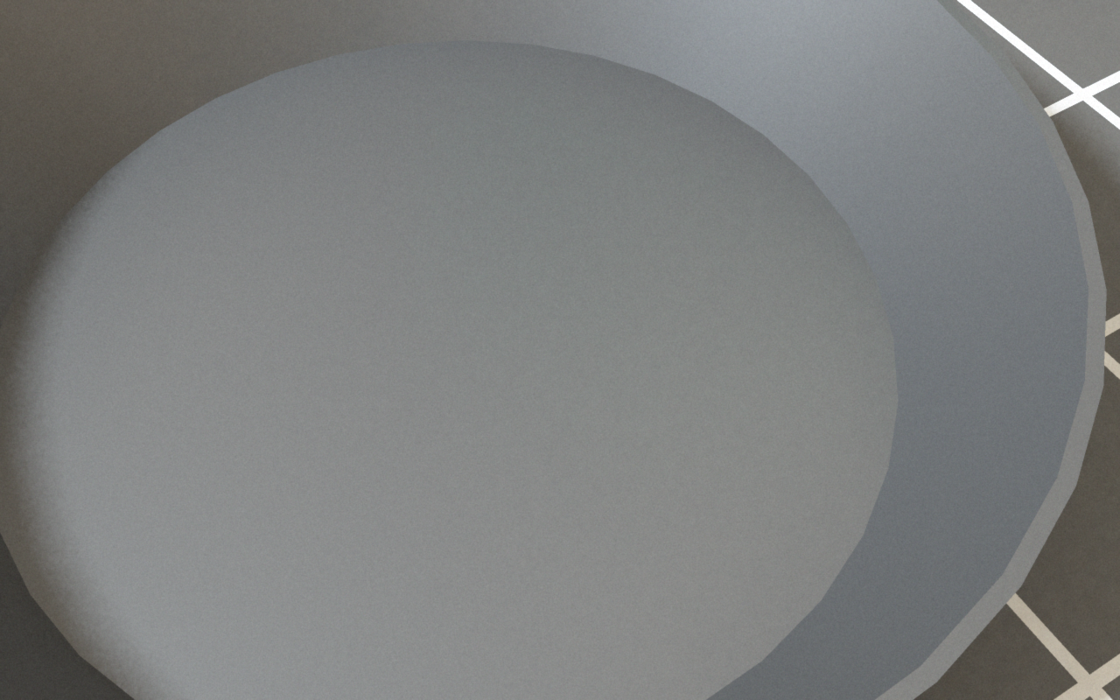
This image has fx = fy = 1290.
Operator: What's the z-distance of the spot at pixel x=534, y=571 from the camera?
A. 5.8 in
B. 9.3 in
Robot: B
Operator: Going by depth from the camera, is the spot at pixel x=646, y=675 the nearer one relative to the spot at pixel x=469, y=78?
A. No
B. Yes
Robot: B
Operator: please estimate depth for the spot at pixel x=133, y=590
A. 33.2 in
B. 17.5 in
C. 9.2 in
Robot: C
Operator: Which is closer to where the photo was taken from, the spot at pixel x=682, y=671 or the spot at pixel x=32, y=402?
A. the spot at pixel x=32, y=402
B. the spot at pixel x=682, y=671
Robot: B
